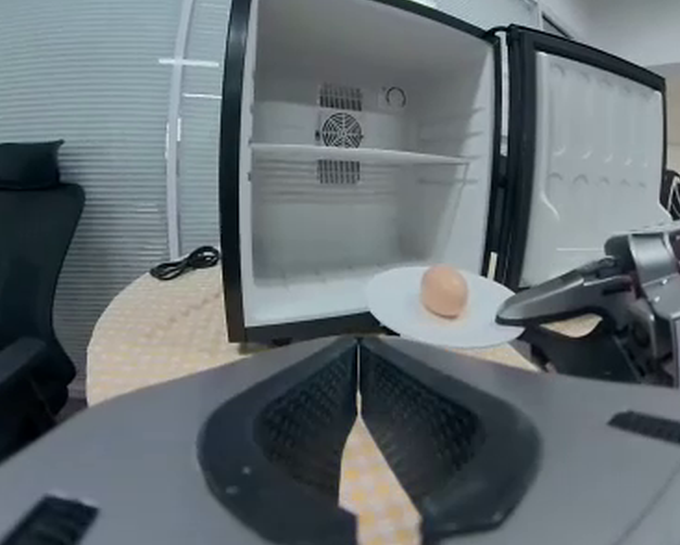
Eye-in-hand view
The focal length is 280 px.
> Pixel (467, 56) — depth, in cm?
~34.7 centimetres
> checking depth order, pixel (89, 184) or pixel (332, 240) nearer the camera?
pixel (332, 240)
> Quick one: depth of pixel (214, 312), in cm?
~45.6 centimetres
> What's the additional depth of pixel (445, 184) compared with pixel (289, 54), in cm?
~12.4 centimetres
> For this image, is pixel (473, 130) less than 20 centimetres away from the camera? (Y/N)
N
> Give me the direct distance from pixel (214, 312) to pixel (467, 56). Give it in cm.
~60.7 centimetres
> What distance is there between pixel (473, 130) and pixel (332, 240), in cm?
~33.9 centimetres
